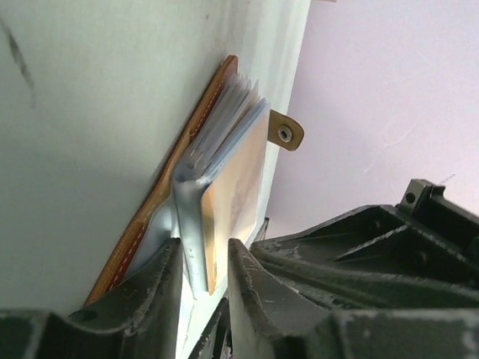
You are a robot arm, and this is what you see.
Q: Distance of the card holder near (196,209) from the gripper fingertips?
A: 2.4 cm
